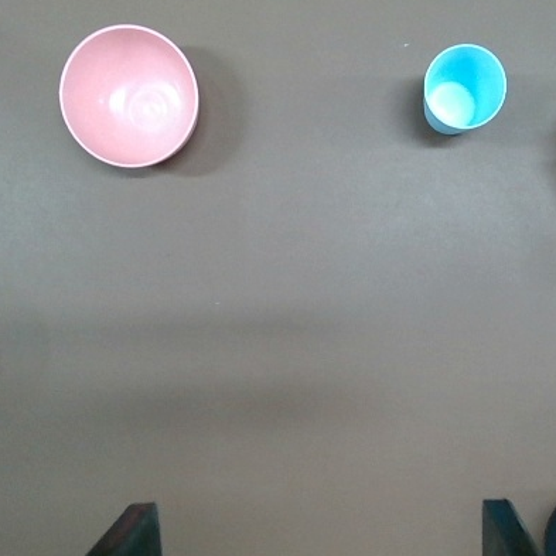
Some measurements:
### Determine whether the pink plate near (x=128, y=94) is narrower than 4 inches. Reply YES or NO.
NO

